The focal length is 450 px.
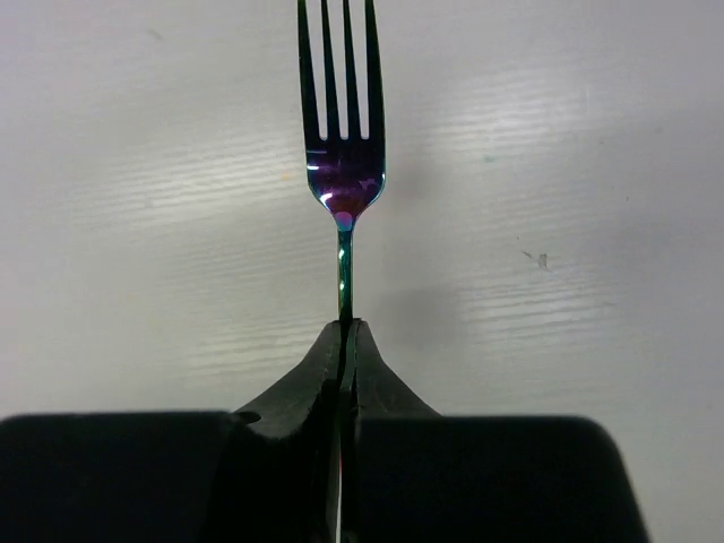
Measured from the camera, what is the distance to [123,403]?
0.710ft

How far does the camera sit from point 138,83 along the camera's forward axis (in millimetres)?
185

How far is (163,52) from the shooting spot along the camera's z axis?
0.595 feet

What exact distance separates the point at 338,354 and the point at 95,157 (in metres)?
0.15

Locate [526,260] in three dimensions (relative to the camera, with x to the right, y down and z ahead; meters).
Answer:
(0.065, -0.006, 0.180)

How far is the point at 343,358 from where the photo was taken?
11.1 centimetres

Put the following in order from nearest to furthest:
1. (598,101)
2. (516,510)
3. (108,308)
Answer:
(516,510)
(598,101)
(108,308)

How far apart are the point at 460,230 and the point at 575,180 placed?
0.05 m

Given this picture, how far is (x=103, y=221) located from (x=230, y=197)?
0.06 meters

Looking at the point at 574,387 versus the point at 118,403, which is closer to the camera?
the point at 574,387

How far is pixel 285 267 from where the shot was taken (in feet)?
0.63

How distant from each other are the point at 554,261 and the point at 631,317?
0.04m

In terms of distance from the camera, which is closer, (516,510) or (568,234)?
(516,510)

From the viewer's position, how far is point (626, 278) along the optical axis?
0.578ft

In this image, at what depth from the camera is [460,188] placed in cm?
17.8

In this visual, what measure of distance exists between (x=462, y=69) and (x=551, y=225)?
0.07 m

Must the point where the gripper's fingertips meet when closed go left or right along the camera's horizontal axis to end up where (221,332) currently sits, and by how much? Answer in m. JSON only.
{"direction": "left", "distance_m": 0.060}

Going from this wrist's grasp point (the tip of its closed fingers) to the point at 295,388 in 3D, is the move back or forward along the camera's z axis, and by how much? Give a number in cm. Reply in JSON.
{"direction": "back", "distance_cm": 5.8}

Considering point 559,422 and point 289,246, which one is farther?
point 289,246

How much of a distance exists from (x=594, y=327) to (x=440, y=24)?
13.4cm

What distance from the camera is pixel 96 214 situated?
199mm

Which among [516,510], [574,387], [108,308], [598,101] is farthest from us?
[108,308]

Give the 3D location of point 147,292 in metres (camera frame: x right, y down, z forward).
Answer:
(-0.099, 0.008, 0.203)

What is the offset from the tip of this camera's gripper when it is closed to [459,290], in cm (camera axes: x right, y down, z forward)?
(4.5, -1.3, 3.6)

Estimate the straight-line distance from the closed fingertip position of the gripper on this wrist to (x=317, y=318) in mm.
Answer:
49

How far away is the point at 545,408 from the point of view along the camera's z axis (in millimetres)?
190

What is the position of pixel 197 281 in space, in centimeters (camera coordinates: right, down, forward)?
(-7.4, 0.3, 19.9)
